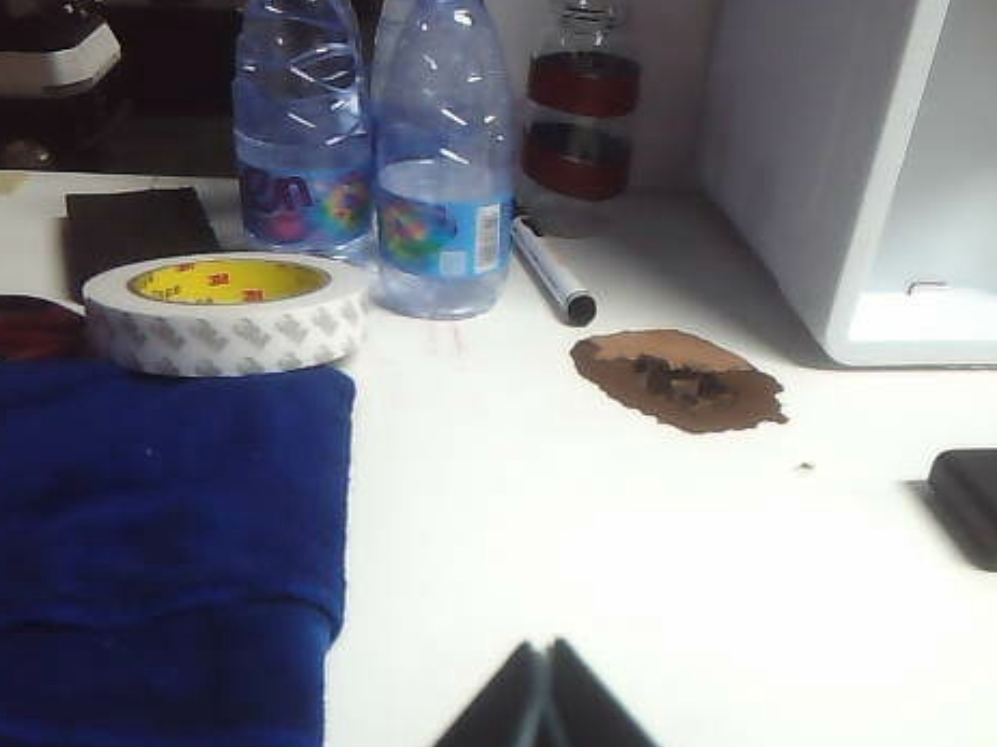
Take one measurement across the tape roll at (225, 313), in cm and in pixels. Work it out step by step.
Real size ≈ 11.2 cm
Opposite edges: (87, 315), (367, 315)
Size in the image = 367 - 87 = 280 px
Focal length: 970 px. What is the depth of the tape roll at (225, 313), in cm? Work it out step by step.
Distance from the camera = focal length * real size / size in the image = 970 * 11.2 / 280 = 38.8 cm
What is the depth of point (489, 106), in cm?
45.5
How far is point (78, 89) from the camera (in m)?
2.116
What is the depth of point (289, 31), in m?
0.458
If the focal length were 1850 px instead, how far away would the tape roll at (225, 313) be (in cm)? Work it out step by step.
Distance from the camera = focal length * real size / size in the image = 1850 * 11.2 / 280 = 74.0 cm
